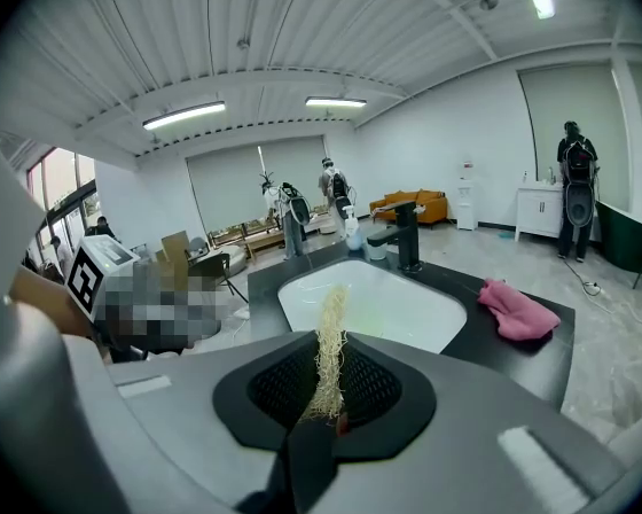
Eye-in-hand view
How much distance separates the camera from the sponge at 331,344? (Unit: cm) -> 9.4cm
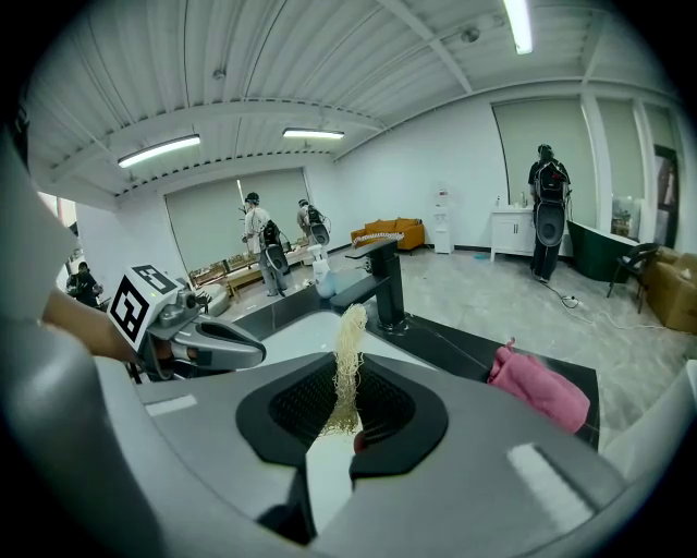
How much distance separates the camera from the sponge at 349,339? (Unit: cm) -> 10.0cm
